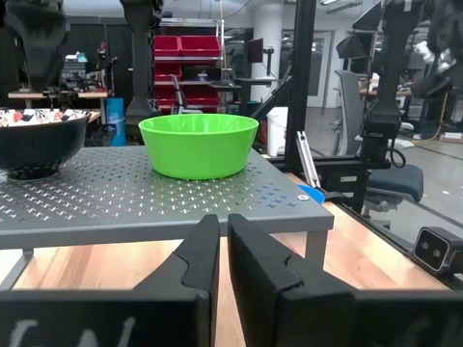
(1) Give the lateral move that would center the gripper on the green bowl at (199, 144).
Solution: left by 0.8 cm
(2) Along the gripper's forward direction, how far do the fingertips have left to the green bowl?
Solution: 16.2 cm
